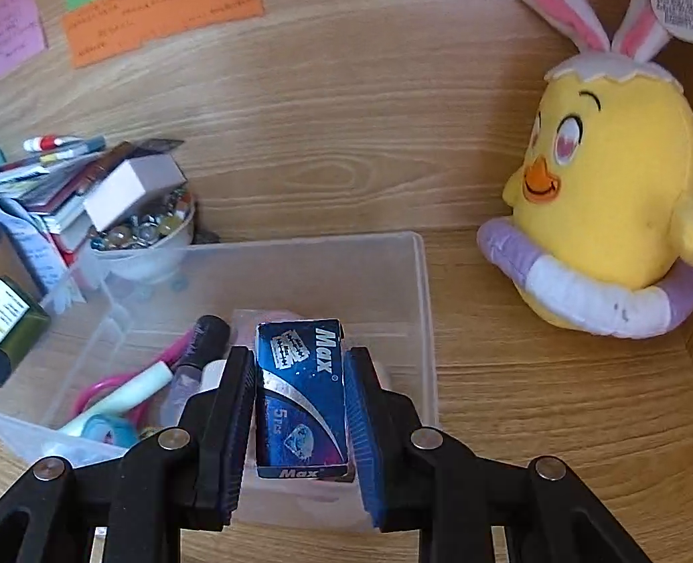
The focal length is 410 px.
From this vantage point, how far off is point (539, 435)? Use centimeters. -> About 21.2 cm.
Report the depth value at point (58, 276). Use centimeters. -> Point (58, 276) sits about 33.9 cm away.
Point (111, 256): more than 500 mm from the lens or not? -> no
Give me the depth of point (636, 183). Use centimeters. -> It's 17.2 cm away.
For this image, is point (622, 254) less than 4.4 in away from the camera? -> no
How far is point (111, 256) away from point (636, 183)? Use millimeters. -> About 350 mm apart.
